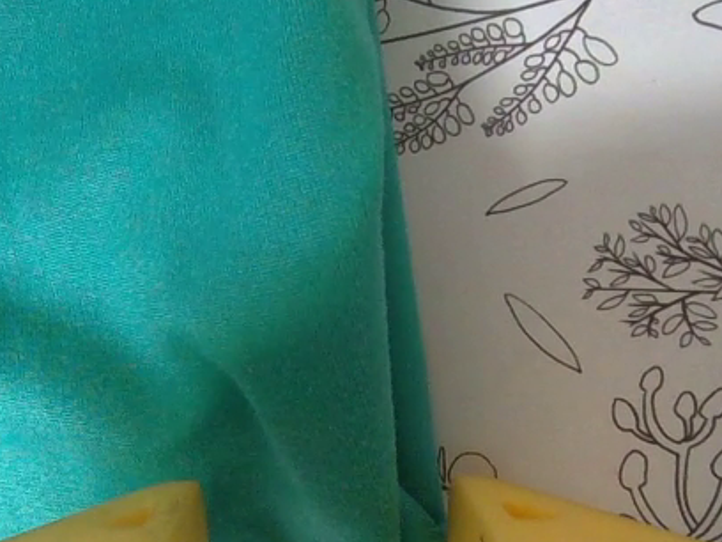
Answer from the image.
### Can you tell how far the spot at pixel x=321, y=176 is from the camera? [cm] A rough figure will do. Spell it out.
eight centimetres

### Can you tell how far the spot at pixel x=181, y=23 is from the camera? [cm] A rough figure will do. Spell it out.
nine centimetres

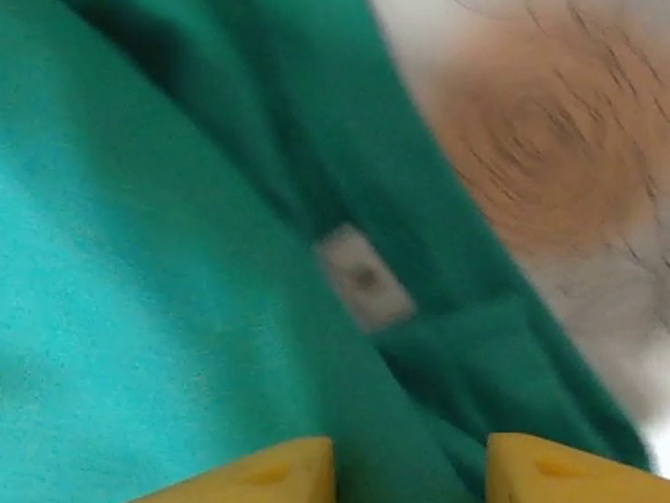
### Can you tell how far the spot at pixel x=298, y=332 is from the camera? [cm] A rough figure will do. Spell it out.
eleven centimetres

### Can you tell how far the spot at pixel x=404, y=45 is from the camera? [cm] A rough figure will do. Spell it out.
thirteen centimetres

